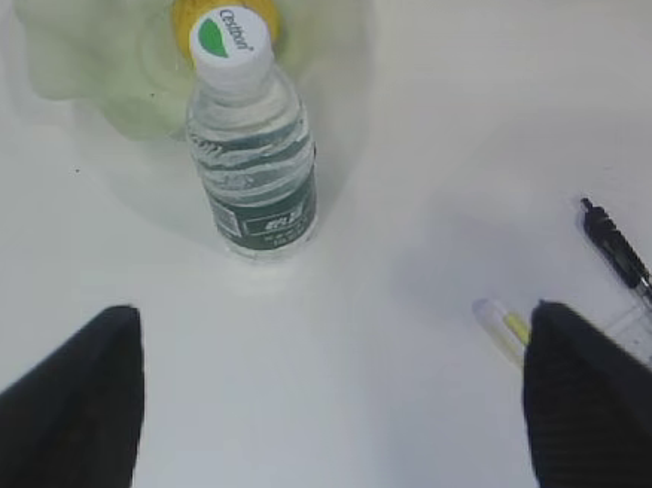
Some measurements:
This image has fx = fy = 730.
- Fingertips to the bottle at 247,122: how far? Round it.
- 20 cm.
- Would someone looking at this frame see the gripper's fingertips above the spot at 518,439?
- Yes.
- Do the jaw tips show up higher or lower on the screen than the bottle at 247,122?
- Lower.
